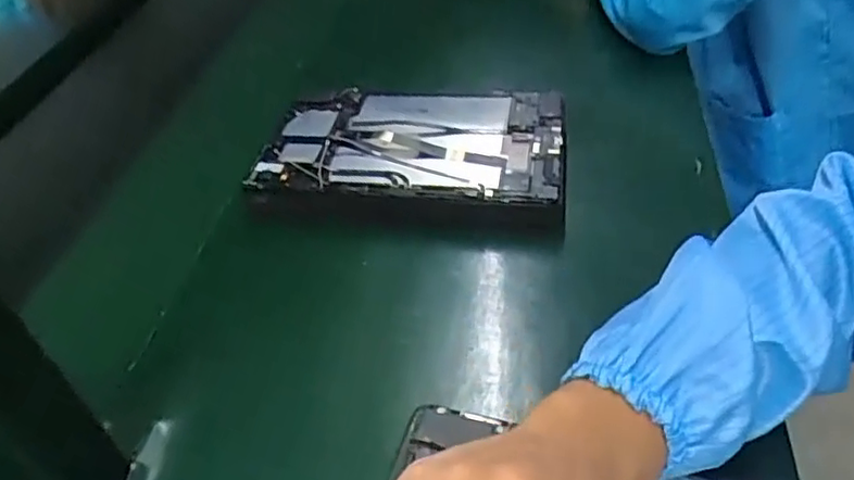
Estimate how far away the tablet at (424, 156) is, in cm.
55.4
